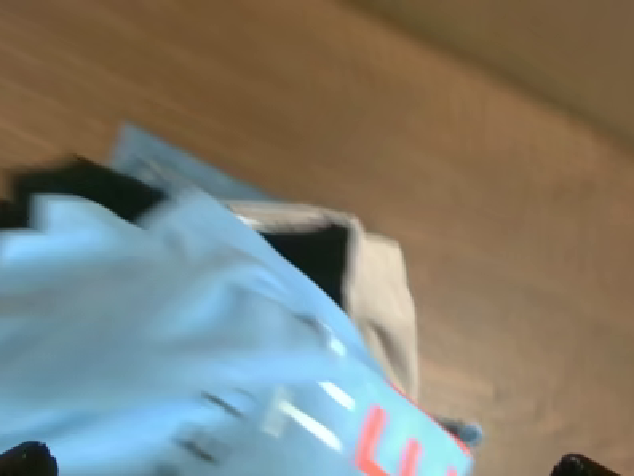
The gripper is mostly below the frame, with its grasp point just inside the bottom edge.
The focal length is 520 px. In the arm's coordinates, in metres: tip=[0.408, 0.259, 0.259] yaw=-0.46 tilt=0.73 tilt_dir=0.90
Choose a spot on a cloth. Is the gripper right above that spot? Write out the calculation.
Cloth: pixel (245, 374)
Where the gripper would land: (248, 446)
Gap right in the image ≈ -0.003 m
Gap up in the image ≈ 0.028 m
Image right, in the arm's axes = (cos(yaw), sin(yaw)) = (cos(-0.46), sin(-0.46)) = (0.896, -0.444)
Image up, in the arm's axes = (-sin(yaw), cos(yaw)) = (0.444, 0.896)
Move = gap right · image right + gap up · image up = -0.003 · (0.896, -0.444) + 0.028 · (0.444, 0.896) = (0.010, 0.026) m
Target = tip + move = (0.408, 0.259) + (0.010, 0.026) = (0.418, 0.285) m
Distance to move = √(0.010² + 0.026²) = 0.028 m
Lined up (within 0.02 m)? 0.028 ≥ 0.02, so no
